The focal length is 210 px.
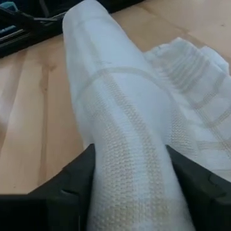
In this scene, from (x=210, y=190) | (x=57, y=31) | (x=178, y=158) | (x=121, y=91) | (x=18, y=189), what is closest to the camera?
(x=210, y=190)

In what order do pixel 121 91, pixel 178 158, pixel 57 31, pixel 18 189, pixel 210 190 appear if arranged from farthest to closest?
pixel 57 31 > pixel 18 189 > pixel 121 91 > pixel 178 158 > pixel 210 190

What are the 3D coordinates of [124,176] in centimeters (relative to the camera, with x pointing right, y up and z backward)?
(0.3, -2.3, -7.7)

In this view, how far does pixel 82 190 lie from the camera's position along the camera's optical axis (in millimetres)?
62

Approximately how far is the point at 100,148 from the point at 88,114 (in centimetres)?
2.6

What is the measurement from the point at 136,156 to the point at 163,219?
2.4 cm

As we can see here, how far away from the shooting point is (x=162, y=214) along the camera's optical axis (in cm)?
6.9

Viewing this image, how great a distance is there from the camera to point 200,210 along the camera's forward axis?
65mm

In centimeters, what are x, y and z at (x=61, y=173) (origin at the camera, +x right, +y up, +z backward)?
(-1.9, -2.0, -7.0)

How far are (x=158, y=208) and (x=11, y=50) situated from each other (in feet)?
1.265

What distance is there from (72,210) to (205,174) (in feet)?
0.155

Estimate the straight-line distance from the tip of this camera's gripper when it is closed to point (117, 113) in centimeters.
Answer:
2.4

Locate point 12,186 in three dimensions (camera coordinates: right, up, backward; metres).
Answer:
(-0.071, -0.049, -0.140)

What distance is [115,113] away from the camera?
3.89 inches

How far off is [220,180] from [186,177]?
0.011m

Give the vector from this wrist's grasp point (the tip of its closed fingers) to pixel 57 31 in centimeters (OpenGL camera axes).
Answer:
(-11.3, 16.9, -26.0)

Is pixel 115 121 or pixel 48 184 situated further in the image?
pixel 115 121

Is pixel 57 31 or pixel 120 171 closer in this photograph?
pixel 120 171

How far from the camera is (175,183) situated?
7.7 centimetres

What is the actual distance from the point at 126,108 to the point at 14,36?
0.363m

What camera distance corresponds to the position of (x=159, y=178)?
0.076 meters

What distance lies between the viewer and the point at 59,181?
0.065 meters

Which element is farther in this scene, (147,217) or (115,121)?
(115,121)

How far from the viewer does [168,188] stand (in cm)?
7.5

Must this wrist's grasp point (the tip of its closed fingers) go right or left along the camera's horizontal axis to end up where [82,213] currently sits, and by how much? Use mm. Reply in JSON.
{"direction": "left", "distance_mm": 19}

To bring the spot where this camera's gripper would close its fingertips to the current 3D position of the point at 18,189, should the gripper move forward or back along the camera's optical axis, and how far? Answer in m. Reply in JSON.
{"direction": "forward", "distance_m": 0.028}

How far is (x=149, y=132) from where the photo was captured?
9.2cm
